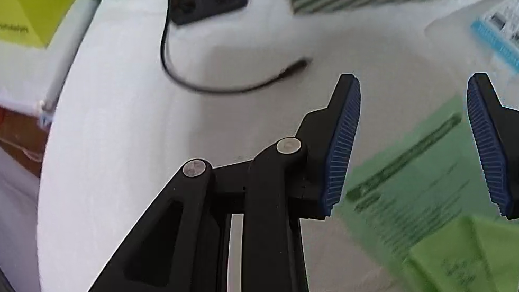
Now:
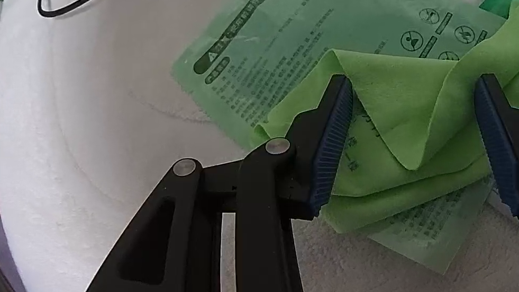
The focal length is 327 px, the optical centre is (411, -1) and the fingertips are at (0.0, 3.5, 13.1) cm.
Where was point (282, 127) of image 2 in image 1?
[422, 258]
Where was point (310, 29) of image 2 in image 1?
[452, 192]
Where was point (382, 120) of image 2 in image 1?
[494, 266]
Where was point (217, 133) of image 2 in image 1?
[359, 250]
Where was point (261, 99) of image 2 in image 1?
[403, 233]
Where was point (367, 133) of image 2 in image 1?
[482, 272]
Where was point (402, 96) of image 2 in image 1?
[513, 251]
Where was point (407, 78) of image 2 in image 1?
out of view
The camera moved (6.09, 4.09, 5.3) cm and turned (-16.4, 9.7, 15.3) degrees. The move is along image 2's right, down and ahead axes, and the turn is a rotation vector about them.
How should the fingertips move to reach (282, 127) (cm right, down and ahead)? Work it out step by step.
Match in image 1: (422, 258)
Lens distortion: too large to triangulate
Depth: about 11.2 cm
Right of the camera: about -4.9 cm
Down from the camera: about 4.9 cm
Offset = (right, down, depth) - fingertips = (-4.9, 4.9, 11.2) - (0.0, 3.5, 13.1) = (-4.9, 1.4, -1.9) cm
Between the fingers? maybe
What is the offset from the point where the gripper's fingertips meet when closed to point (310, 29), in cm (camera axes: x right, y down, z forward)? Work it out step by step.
Match in image 1: (452, 192)
Lens distortion: too large to triangulate
Depth: about 14.4 cm
Right of the camera: about -4.6 cm
Down from the camera: about 1.4 cm
Offset = (right, down, depth) - fingertips = (-4.6, 1.4, 14.4) - (0.0, 3.5, 13.1) = (-4.6, -2.1, 1.3) cm
Between the fingers? no
